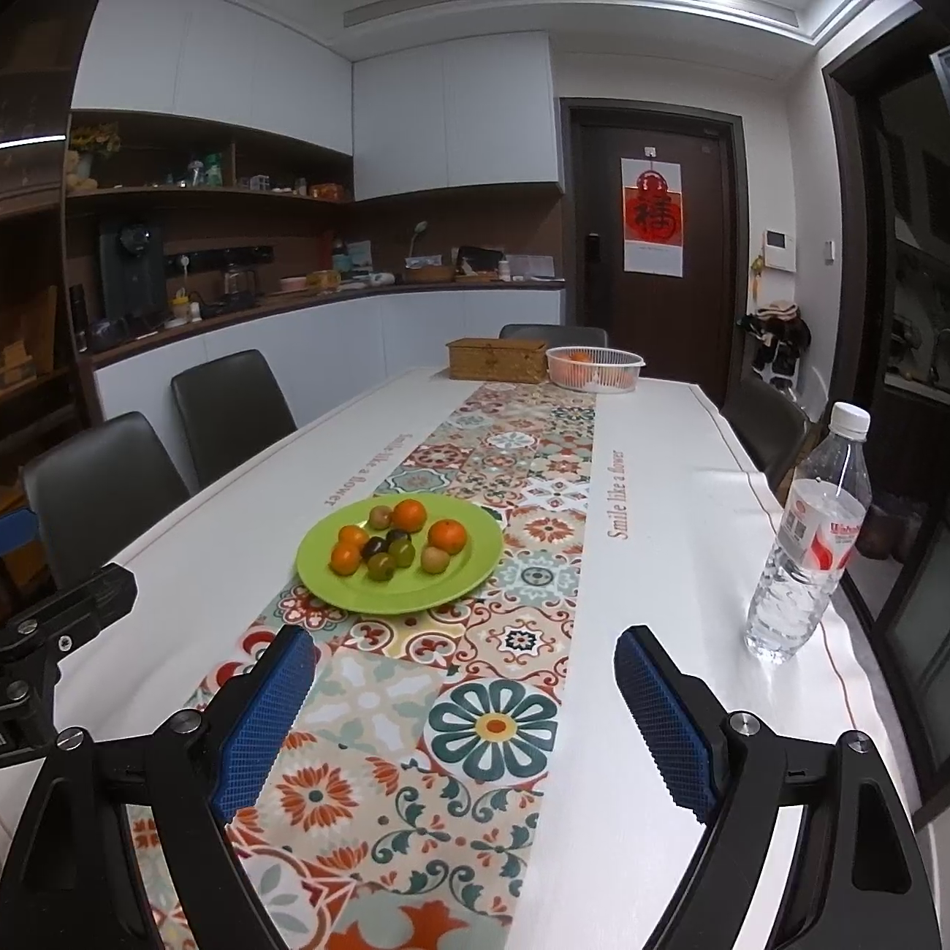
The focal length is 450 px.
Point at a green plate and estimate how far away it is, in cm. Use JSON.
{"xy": [411, 592], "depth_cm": 41.8}
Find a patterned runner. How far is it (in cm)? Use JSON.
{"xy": [391, 823], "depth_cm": 22.6}
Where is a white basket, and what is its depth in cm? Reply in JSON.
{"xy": [598, 370], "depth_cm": 101.9}
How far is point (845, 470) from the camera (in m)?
0.233
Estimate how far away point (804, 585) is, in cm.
26.7
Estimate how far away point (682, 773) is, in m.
0.073
